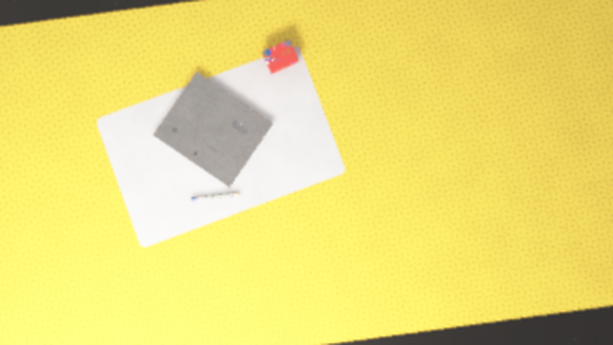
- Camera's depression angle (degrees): 86
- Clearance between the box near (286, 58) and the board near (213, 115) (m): 0.073
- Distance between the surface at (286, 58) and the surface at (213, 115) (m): 0.170
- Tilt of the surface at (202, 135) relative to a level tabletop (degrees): 1
